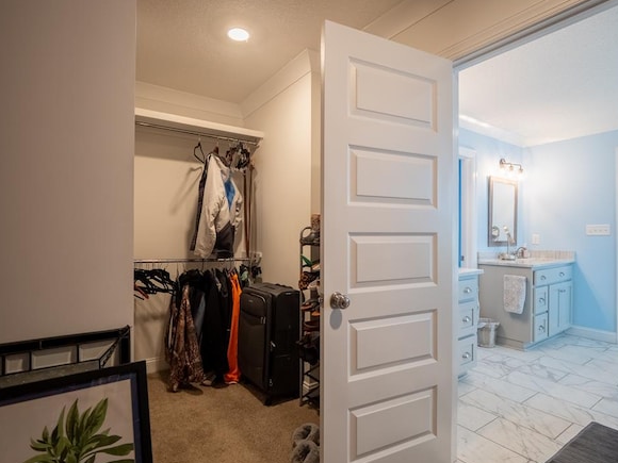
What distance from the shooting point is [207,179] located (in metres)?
2.76

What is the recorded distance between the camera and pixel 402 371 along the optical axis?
1495 mm

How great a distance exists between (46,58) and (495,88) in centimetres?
322

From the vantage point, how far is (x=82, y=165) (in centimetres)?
107

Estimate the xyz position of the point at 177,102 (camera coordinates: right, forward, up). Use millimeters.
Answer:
(-1232, 3103, 1202)

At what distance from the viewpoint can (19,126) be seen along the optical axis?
0.99 meters

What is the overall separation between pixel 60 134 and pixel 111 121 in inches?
6.0

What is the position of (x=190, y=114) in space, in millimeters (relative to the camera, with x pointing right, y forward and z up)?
(-1139, 3176, 1118)

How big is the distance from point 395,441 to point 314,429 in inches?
22.2

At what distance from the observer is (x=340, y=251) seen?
1.37 metres

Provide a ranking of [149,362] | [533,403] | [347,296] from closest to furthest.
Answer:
[347,296] → [533,403] → [149,362]

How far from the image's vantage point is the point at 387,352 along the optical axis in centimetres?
147

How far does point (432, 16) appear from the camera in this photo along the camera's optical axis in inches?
70.4

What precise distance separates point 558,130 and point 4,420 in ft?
17.3

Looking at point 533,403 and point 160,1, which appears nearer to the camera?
point 160,1

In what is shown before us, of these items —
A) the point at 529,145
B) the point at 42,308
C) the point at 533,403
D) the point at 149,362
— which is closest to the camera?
the point at 42,308

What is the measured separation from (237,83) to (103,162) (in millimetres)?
2133

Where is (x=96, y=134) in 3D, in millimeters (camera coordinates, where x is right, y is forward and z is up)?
(-702, 1091, 319)

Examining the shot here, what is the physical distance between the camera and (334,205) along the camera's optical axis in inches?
53.4

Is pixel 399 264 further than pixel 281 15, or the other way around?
pixel 281 15

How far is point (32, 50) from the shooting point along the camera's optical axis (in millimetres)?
1014

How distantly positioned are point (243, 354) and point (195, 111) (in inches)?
90.6

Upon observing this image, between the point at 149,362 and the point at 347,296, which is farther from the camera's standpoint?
the point at 149,362
